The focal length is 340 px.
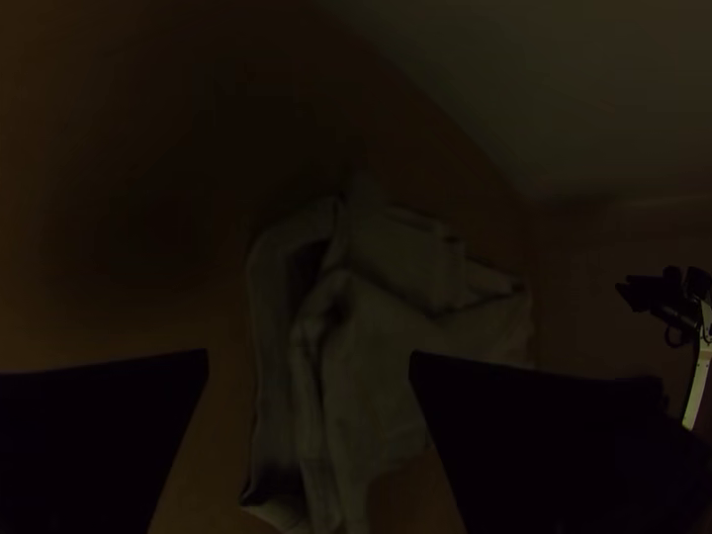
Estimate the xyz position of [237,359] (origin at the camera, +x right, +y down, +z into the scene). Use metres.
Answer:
(-0.058, 0.047, 0.160)

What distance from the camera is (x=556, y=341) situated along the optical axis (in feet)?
2.647

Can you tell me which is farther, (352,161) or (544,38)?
(544,38)

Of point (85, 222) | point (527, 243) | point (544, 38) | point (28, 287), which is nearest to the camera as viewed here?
point (28, 287)

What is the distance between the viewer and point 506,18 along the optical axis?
299mm

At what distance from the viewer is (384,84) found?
31.4cm

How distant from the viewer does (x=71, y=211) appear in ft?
0.339

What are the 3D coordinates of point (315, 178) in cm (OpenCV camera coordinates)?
(-2.5, -5.8, 21.8)

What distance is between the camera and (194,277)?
0.147 m

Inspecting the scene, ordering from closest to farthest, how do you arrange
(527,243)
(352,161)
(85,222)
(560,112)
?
(85,222) → (352,161) → (560,112) → (527,243)

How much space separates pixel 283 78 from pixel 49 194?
6.63 inches

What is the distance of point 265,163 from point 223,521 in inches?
8.11

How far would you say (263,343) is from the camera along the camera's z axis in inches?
6.71

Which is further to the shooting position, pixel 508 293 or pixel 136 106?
pixel 508 293

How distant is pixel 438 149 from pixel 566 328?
2.316 ft

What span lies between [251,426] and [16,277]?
0.136 meters

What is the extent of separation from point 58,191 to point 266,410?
0.489 ft

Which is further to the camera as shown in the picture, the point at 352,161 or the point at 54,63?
the point at 352,161

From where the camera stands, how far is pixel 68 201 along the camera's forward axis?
0.102 meters

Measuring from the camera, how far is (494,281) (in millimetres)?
457

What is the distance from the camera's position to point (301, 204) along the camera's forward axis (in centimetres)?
20.6

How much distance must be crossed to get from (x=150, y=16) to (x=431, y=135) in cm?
32.6

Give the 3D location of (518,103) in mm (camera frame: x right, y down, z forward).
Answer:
(282, -271, 482)
